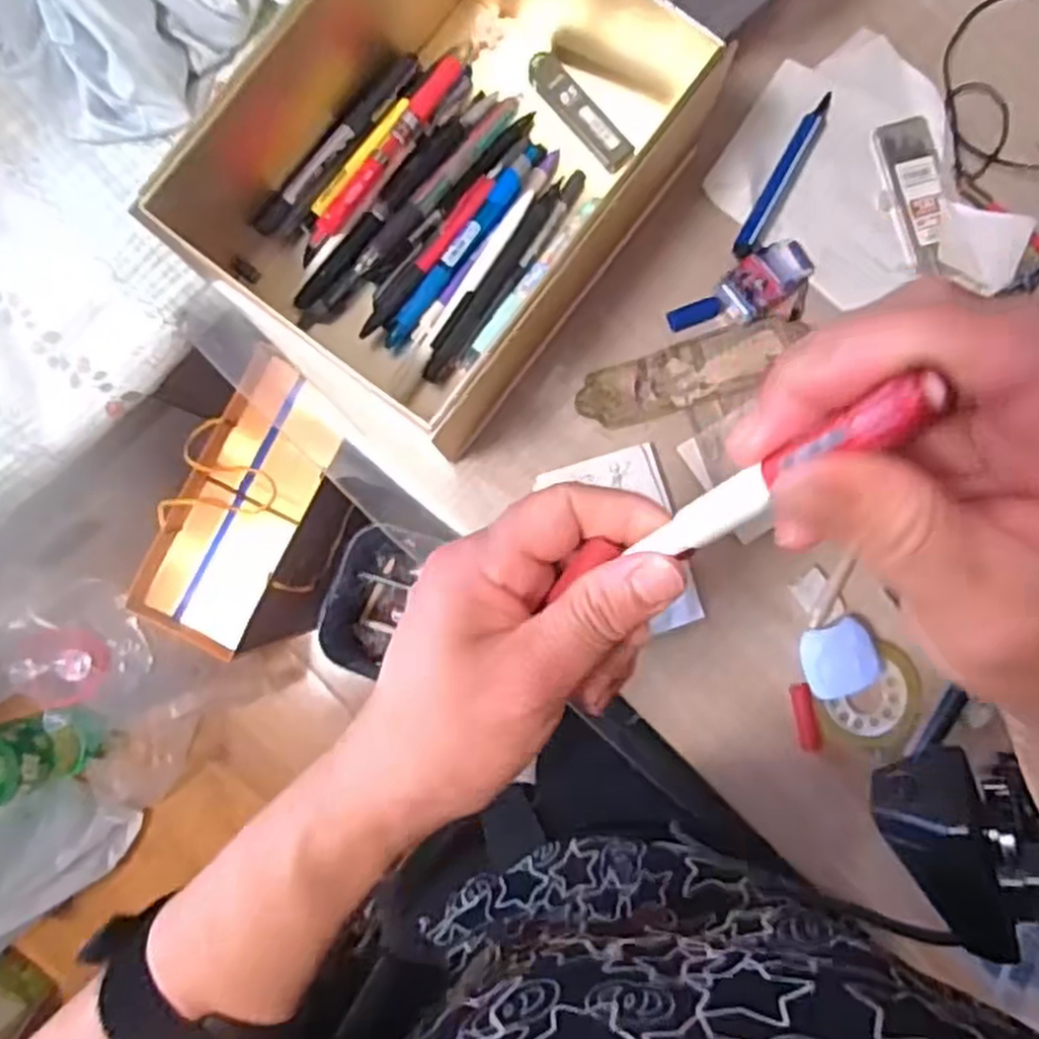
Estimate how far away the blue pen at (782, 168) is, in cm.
47.6
